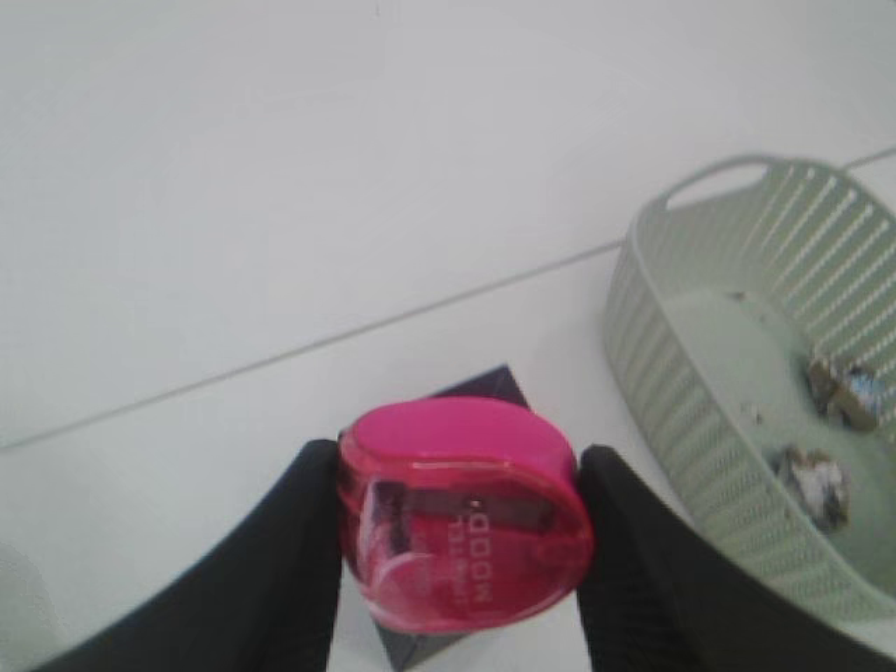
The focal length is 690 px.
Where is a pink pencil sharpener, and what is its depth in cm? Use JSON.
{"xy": [461, 511], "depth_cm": 10.3}
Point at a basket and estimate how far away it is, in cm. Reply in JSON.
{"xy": [672, 364], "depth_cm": 31.0}
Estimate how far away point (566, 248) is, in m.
0.426
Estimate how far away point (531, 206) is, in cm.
44.1
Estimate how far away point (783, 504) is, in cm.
27.2
